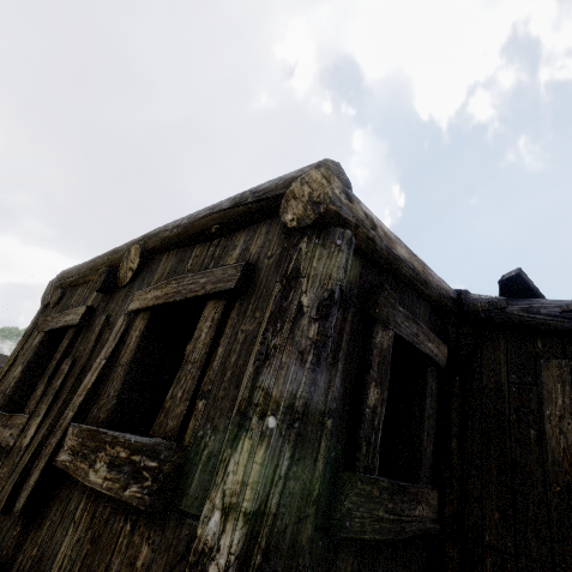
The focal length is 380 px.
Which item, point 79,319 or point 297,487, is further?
point 79,319

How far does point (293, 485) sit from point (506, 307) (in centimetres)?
294

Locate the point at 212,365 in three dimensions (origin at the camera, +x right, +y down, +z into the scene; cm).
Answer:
(-41, 46, 222)

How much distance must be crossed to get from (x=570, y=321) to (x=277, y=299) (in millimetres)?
2745

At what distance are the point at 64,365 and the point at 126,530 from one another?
2.21m

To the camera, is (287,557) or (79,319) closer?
(287,557)

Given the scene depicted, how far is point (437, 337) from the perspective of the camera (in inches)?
128

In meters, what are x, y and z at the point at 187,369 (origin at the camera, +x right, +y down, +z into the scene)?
(-0.58, 0.50, 2.30)

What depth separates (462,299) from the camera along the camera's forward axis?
3.84 metres

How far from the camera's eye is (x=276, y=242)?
2.52 meters

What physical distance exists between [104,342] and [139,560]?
2078mm

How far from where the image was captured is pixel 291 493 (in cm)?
163

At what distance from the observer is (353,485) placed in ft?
6.30

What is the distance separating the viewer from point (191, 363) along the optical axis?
2.31 metres

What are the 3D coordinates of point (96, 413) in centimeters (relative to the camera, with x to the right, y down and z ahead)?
(-133, 91, 278)

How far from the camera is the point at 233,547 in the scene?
1471mm

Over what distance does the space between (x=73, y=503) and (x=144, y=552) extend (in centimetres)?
93

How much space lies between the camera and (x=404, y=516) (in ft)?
7.54

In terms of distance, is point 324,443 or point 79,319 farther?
point 79,319

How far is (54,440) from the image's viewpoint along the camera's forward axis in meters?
2.85

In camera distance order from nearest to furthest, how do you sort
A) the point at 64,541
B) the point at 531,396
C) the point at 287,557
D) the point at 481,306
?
the point at 287,557 < the point at 64,541 < the point at 531,396 < the point at 481,306

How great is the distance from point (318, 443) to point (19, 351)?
15.0 feet

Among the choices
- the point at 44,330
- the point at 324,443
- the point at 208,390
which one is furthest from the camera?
the point at 44,330
